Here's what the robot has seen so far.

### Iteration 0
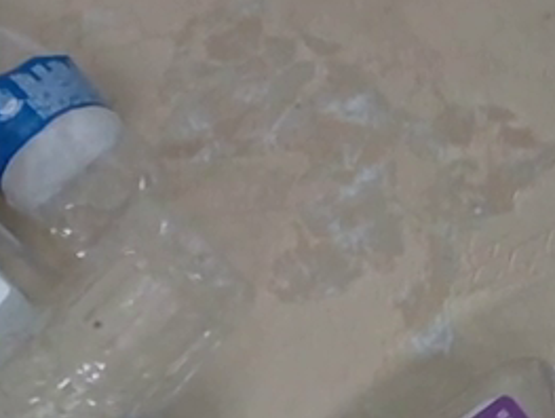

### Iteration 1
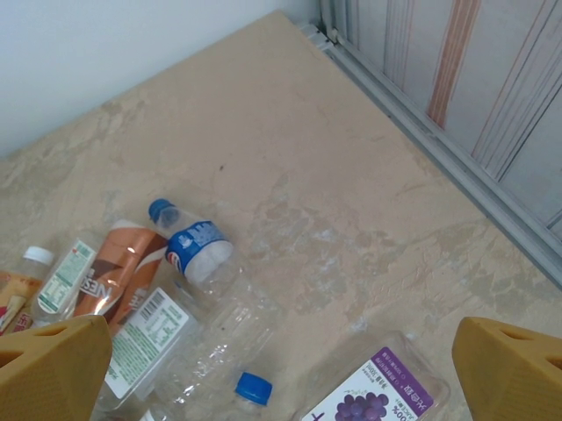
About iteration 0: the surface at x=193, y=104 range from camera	38.1 centimetres

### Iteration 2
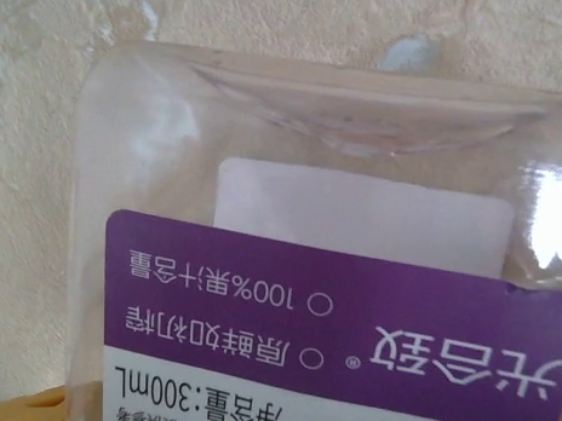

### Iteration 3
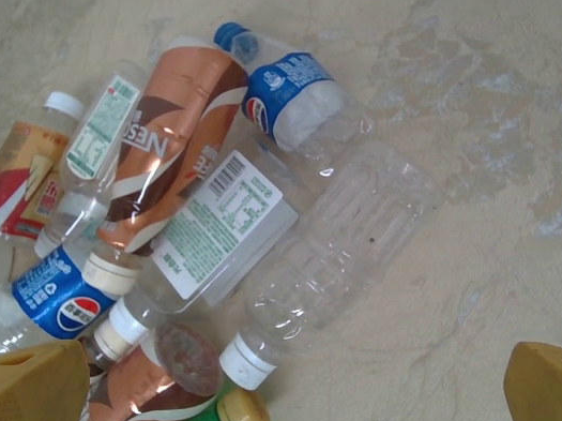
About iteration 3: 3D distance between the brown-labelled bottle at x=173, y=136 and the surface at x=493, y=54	22.3 centimetres

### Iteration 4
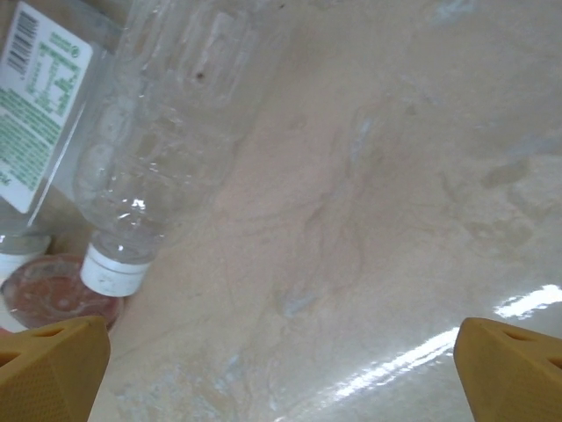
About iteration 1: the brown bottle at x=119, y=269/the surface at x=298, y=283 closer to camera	the brown bottle at x=119, y=269

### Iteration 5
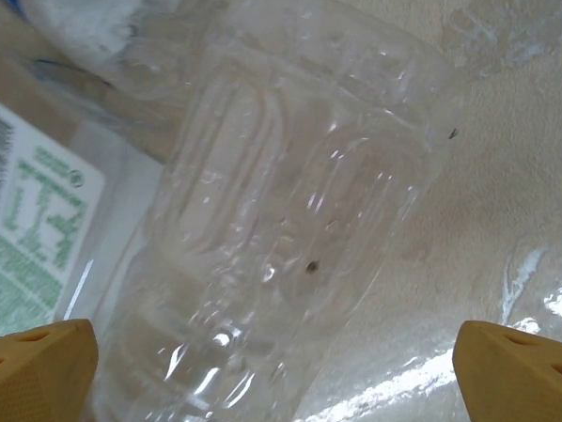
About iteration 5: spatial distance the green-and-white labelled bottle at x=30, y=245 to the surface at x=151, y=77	6.8 centimetres
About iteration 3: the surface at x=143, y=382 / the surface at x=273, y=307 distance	8.8 centimetres
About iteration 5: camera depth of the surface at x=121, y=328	9.3 centimetres
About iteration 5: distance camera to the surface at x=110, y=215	11.2 centimetres
